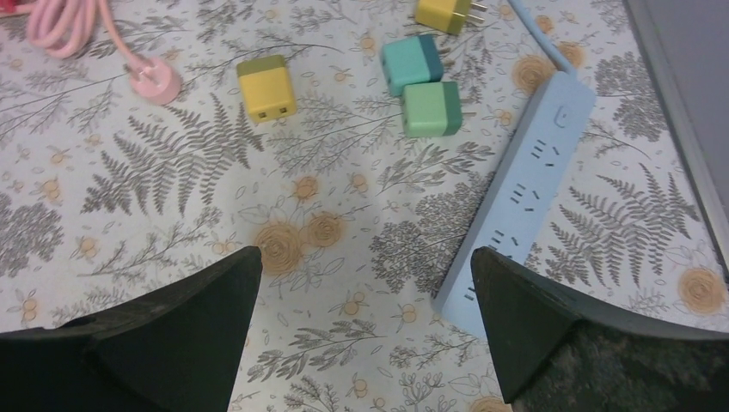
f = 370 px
<question>Someone named the side of the yellow plug cube at <264, 79> that the teal plug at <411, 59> is on and got it right. Which side did they name, right or left?</question>
<answer>right</answer>
<question>In the horizontal range covered by the yellow plug cube at <264, 79> and the teal plug, is the yellow plug cube at <264, 79> at the right or left end?</question>
<answer>left</answer>
